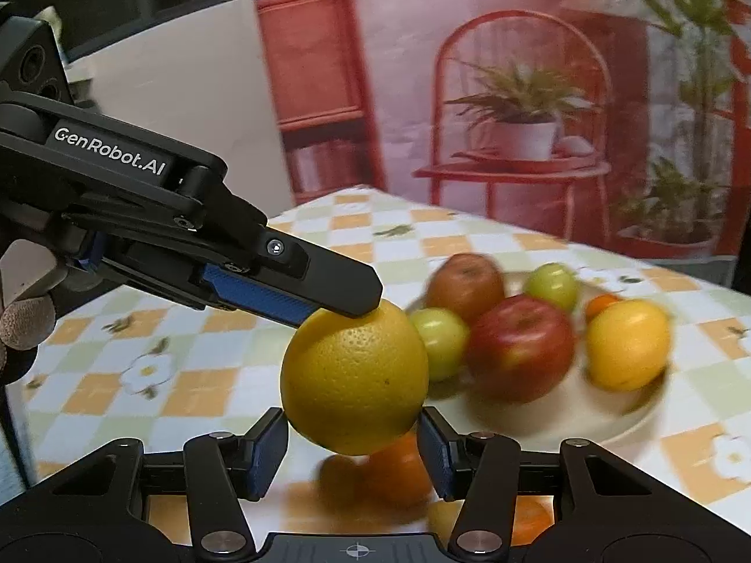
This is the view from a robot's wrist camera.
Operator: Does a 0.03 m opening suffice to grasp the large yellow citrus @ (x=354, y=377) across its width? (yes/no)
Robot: No
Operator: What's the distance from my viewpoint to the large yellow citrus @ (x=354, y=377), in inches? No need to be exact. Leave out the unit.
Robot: 5
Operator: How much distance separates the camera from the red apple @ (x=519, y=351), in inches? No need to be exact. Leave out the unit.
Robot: 9
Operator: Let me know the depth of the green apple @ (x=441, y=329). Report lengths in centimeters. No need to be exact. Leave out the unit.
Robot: 26
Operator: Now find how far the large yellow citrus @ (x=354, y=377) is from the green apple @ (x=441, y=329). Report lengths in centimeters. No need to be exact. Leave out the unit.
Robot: 15
